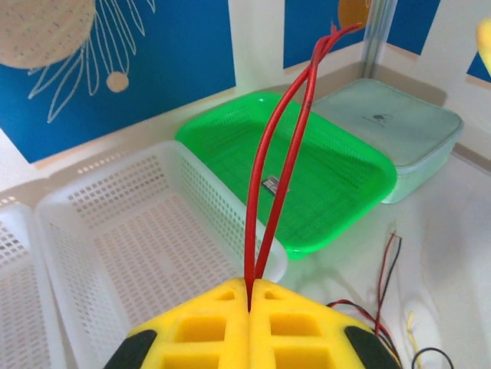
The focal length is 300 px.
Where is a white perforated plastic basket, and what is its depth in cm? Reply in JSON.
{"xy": [115, 254], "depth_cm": 52.2}
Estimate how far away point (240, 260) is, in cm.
48.9
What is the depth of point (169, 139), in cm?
64.1
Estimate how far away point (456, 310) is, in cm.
42.9
